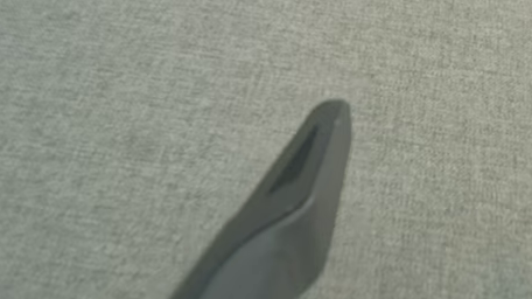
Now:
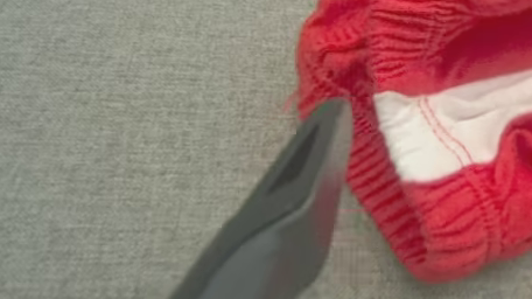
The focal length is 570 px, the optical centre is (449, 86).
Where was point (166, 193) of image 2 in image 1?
out of view
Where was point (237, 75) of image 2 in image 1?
out of view
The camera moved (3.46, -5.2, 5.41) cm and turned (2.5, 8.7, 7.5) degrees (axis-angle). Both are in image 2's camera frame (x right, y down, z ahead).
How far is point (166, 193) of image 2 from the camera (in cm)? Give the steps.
Same point in image 1: out of view, so can't triangulate
Depth by eye ~ 14.1 cm
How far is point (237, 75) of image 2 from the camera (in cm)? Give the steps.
Same point in image 1: out of view, so can't triangulate
Depth by eye ~ 17.2 cm
